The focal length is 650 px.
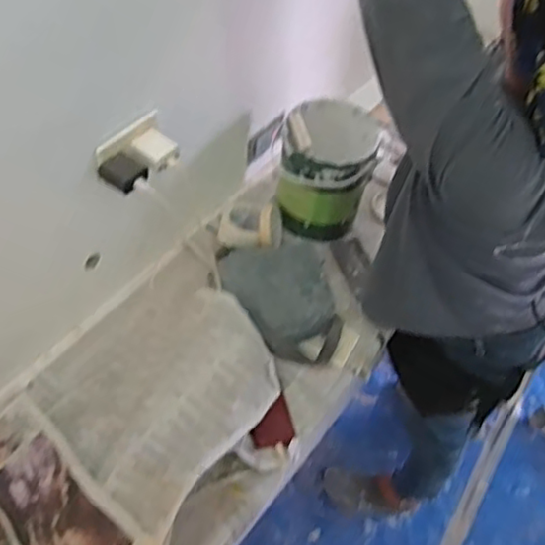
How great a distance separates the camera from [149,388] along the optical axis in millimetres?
985

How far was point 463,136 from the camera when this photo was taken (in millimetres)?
640

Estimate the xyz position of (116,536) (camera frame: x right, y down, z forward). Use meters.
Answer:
(-0.201, 0.341, 0.847)

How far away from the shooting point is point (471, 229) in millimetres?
796

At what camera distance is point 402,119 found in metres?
0.663

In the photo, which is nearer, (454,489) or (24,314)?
(24,314)

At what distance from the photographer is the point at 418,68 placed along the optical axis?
0.610 metres

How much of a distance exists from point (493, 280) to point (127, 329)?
1.991ft

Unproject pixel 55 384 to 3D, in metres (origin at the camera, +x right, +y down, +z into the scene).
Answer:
(-0.349, 0.180, 1.051)

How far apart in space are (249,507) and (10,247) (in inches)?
20.59

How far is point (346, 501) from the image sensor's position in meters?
1.847

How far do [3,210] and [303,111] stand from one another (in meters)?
0.569

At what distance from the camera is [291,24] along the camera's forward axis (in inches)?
45.02

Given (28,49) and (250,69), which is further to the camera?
(250,69)

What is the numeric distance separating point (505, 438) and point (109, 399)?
1.451 metres

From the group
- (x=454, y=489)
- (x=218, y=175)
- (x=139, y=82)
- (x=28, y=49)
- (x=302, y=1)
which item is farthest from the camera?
(x=454, y=489)

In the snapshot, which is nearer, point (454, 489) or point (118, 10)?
point (118, 10)

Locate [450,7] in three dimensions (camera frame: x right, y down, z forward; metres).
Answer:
(0.154, -0.229, 0.560)

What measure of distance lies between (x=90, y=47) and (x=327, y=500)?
1397 mm

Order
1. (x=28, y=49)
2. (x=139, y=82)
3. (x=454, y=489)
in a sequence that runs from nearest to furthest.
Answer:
(x=28, y=49) < (x=139, y=82) < (x=454, y=489)

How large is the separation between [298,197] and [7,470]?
66.1 centimetres

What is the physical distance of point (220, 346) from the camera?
995 mm

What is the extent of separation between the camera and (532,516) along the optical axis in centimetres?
189.3
